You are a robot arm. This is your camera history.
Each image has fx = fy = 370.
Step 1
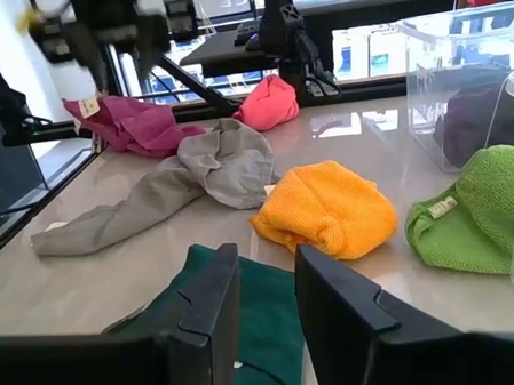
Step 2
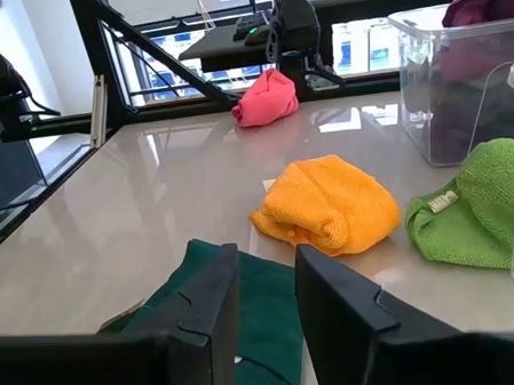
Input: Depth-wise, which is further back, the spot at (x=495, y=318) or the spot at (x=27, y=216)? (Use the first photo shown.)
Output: the spot at (x=27, y=216)
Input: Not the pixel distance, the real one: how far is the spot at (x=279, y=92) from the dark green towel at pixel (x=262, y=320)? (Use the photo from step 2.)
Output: approximately 48.3 cm
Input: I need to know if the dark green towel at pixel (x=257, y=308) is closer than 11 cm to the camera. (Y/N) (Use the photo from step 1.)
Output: N
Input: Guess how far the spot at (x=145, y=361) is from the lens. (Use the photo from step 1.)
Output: approximately 3.4 cm
